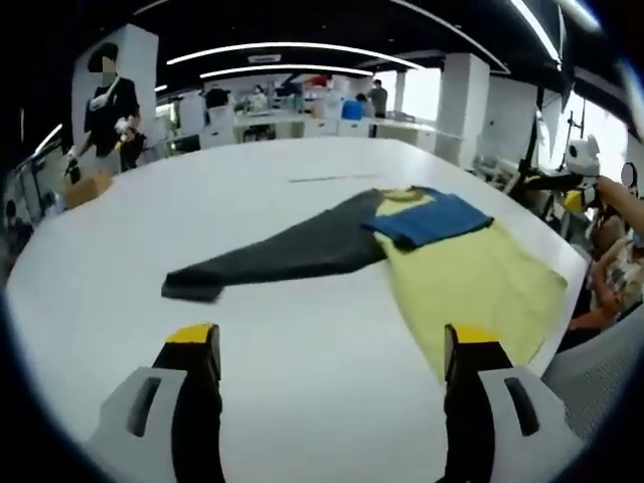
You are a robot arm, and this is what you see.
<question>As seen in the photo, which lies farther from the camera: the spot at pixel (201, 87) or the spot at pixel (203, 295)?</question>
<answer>The spot at pixel (201, 87) is further.</answer>
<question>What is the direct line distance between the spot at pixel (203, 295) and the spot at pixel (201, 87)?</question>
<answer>It comes to 7528 mm.</answer>
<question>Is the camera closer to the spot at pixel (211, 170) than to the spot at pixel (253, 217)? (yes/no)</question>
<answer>no</answer>
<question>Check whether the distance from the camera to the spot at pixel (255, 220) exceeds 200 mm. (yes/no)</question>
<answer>yes</answer>
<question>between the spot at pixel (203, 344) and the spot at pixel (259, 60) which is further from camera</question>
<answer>The farther one is the spot at pixel (259, 60).</answer>
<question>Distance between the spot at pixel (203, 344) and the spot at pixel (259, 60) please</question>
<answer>Around 7140 mm, point to point.</answer>
